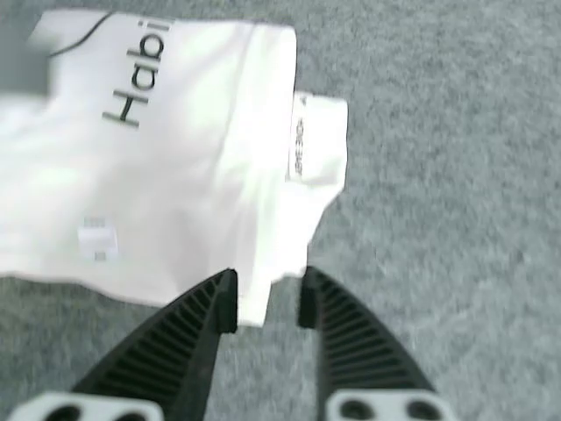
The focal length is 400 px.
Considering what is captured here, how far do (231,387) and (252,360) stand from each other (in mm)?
15

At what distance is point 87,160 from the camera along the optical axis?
184mm

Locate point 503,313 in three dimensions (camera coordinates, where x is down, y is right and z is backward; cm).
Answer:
(5.2, 11.2, -19.6)

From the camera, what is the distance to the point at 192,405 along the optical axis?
8.7 centimetres

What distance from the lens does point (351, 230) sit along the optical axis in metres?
0.207

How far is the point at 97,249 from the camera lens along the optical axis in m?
0.181

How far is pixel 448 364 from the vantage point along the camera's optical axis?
19.1cm

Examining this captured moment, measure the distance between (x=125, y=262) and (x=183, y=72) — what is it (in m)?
0.093

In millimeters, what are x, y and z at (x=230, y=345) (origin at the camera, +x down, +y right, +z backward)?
(68, -22, -197)

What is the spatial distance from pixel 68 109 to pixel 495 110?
22.0 centimetres

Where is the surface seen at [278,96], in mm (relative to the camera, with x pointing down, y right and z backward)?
(-53, 2, -190)

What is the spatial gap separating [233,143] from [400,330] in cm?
12.1

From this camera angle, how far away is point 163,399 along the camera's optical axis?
0.263ft

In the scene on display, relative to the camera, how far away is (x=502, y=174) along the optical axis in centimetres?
21.2

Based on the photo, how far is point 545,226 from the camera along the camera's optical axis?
8.08 inches

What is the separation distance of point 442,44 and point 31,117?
219 millimetres

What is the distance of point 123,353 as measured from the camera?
0.291ft

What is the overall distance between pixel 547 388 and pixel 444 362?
0.050 metres
